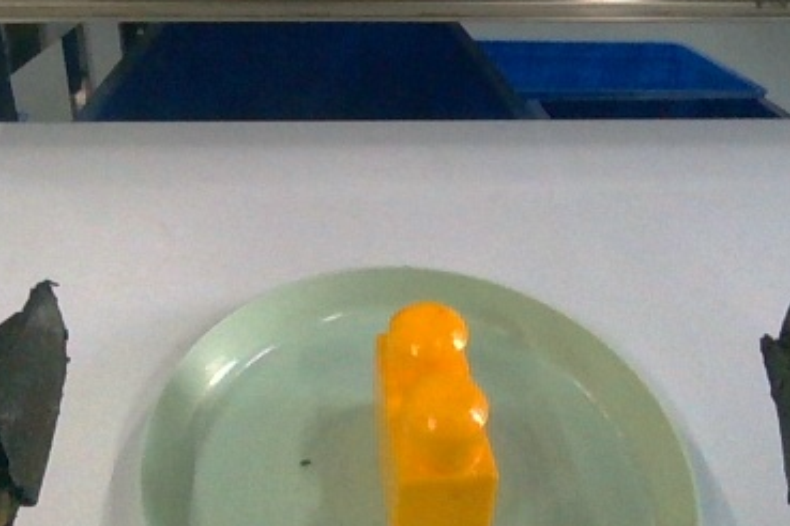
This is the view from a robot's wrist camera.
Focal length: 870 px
TCP lateral offset to the yellow block (inches) = 0.9 to the right
EE vertical move in image to aim at the yellow block = down
axial distance tip to the yellow block (inches) = 4.1
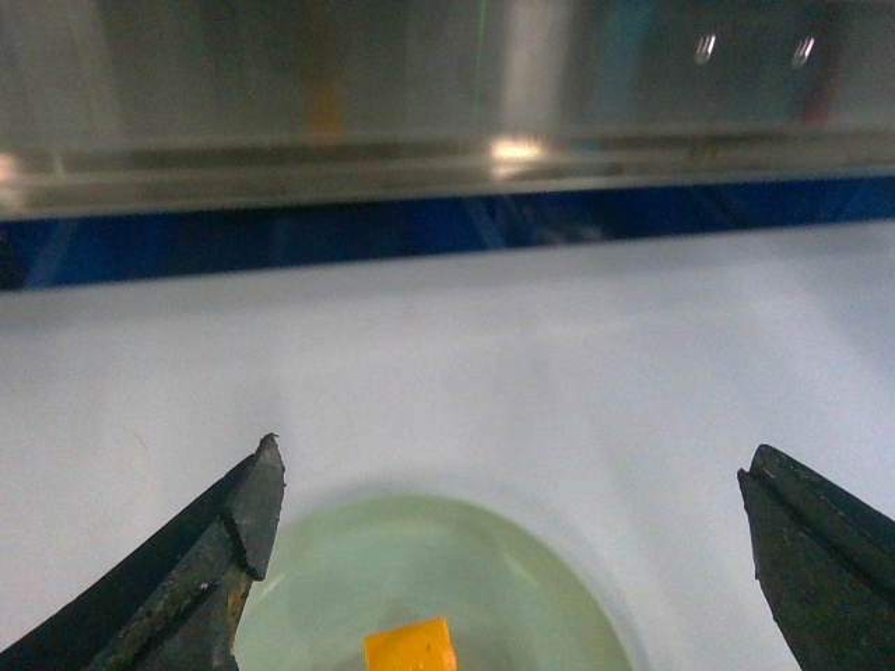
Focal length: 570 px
TCP lateral offset to the yellow block at (410, 647) (inches) = 0.9 to the left
EE vertical move in image to aim at the yellow block at (410, 647) = down
axial distance tip to the yellow block at (410, 647) (inches) = 1.4
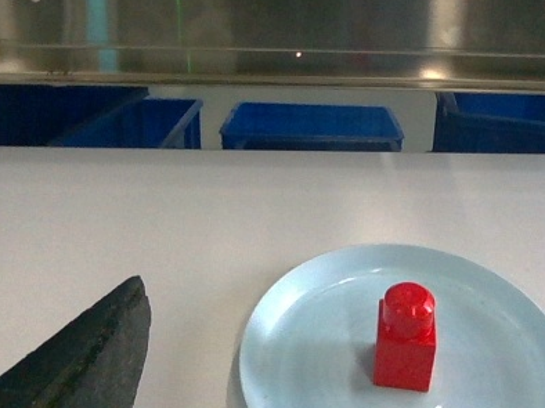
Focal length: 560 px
TCP lateral offset to the red block (inches) = 1.2 to the right
EE vertical move in image to aim at the red block = down
axial distance tip to the red block (inches) = 5.2
